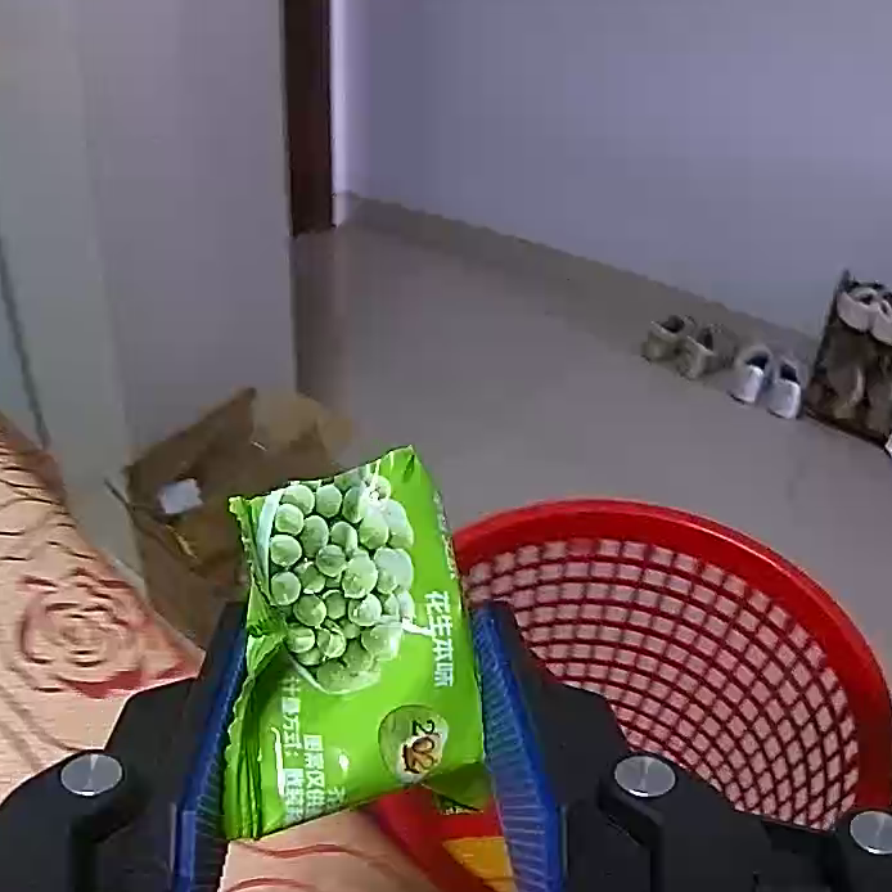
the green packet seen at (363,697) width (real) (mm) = 31
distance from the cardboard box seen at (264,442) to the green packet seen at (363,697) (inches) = 39.9
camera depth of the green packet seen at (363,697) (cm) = 10.2
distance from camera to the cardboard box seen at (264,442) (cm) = 110.6
